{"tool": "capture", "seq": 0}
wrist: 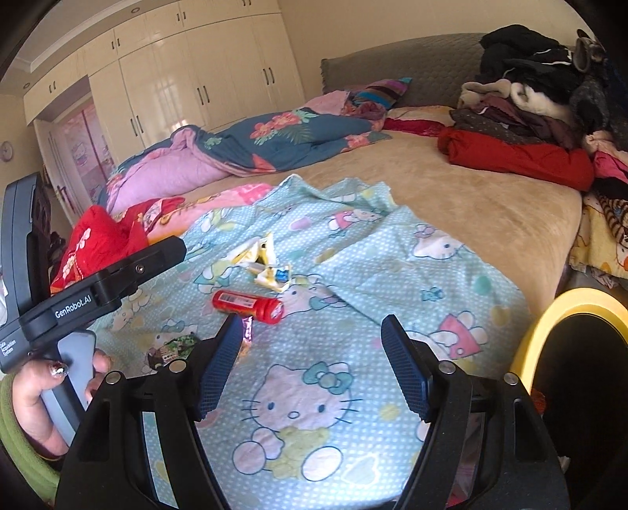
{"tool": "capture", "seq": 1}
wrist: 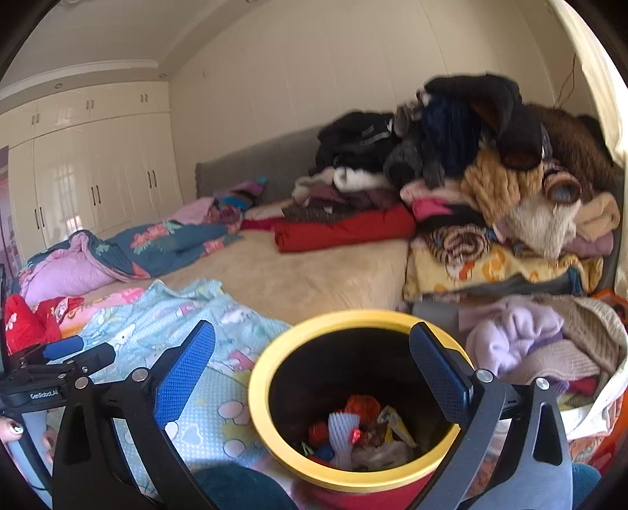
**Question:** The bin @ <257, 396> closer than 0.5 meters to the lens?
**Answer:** yes

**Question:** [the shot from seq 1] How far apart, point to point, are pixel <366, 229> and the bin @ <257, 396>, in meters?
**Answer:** 0.682

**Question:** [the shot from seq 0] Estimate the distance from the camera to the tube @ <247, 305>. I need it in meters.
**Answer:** 0.263

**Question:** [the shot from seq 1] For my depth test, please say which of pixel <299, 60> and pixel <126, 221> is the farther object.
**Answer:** pixel <126, 221>

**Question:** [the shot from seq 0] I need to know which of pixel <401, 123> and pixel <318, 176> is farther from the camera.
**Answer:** pixel <401, 123>

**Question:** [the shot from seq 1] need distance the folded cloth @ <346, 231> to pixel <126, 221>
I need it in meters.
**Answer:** 2.743

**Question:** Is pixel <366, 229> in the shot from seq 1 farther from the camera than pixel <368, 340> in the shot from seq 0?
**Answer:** yes

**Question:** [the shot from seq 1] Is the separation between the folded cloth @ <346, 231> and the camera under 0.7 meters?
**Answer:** no

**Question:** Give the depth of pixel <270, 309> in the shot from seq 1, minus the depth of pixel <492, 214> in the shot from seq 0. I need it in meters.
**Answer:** 0.167

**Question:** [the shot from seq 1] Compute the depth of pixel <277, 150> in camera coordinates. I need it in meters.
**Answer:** 1.649

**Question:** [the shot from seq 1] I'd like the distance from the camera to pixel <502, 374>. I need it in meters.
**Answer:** 0.313

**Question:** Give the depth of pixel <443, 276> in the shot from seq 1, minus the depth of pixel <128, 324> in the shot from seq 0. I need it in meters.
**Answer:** 0.369

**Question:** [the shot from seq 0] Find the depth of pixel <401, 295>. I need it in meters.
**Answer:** 0.248

